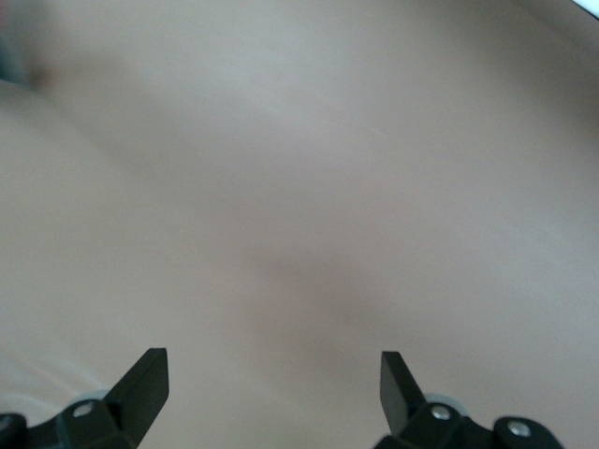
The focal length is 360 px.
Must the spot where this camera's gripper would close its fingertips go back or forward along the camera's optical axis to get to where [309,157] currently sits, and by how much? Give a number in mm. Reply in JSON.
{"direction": "forward", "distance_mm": 381}

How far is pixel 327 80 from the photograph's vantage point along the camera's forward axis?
527 millimetres

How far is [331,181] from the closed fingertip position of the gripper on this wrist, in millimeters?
408

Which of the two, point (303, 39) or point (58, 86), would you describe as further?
point (58, 86)

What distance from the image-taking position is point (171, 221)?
0.576m

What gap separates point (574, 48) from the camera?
0.491 metres

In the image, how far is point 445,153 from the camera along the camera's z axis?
1.731 feet

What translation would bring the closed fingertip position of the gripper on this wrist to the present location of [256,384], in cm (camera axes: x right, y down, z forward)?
(-6.5, 20.7, 44.2)

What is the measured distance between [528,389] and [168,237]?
24.57 inches

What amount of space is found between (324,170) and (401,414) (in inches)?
17.76

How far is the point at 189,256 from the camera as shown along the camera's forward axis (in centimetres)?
58.2

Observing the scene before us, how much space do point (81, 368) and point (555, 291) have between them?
788 millimetres

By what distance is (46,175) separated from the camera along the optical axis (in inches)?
22.91

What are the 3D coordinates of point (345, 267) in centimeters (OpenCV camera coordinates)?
(6.8, 6.5, 56.5)

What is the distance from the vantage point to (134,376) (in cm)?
12.5

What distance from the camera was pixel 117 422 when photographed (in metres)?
0.112

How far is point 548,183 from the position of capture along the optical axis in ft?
1.711

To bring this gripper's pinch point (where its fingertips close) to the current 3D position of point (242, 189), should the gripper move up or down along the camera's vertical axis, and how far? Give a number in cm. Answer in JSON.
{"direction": "up", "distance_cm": 11.6}

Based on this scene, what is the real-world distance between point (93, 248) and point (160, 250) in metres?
0.116

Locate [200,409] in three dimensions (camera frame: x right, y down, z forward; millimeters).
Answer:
(-174, 317, 621)

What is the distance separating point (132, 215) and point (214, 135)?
0.615ft

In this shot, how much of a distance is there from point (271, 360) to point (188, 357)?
0.465 ft

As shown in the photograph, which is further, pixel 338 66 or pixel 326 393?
pixel 326 393

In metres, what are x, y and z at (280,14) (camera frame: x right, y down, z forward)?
(-0.031, -0.305, 0.519)

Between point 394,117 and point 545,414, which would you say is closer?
point 394,117
